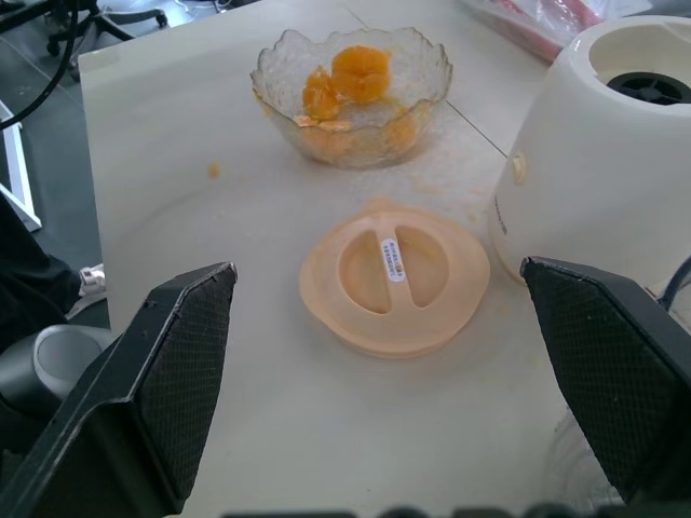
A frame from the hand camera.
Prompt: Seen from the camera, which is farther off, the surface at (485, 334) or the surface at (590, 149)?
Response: the surface at (485, 334)

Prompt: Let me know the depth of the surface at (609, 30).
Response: 236 mm

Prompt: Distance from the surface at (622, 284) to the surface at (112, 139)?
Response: 527 mm

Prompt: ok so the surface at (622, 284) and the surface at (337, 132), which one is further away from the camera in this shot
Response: the surface at (337, 132)

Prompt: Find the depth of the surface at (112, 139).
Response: 477 mm

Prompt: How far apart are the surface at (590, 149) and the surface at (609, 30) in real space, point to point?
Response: 74 mm

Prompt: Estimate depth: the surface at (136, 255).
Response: 375 mm

